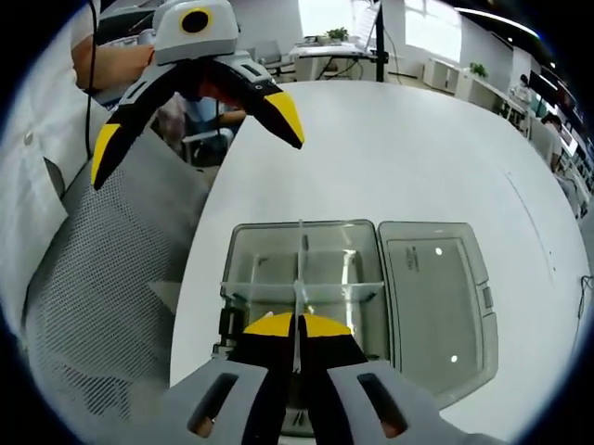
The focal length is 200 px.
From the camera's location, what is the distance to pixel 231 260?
0.146 metres

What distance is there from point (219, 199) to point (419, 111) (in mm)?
494

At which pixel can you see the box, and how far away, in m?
(255,243), 0.173 m

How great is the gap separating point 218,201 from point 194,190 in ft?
0.146

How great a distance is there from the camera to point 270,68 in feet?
8.387

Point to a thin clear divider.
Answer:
[299, 264]

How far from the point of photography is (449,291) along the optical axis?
124 millimetres

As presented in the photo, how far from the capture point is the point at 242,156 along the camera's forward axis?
0.988ft

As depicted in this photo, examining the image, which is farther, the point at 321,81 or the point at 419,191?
the point at 321,81

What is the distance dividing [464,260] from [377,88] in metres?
0.578

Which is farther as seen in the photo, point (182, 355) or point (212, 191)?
point (212, 191)

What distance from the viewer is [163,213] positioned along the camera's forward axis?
208 mm

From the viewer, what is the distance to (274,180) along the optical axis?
25.5 cm

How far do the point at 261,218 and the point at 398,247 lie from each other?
0.488 ft

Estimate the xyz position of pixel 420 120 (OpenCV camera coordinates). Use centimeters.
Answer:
(28.0, -24.3, 33.2)

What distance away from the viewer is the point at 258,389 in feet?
0.145

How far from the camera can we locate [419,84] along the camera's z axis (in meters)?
2.767

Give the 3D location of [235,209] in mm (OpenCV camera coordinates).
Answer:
(-77, -21, 234)

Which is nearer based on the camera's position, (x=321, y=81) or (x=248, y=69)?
(x=248, y=69)
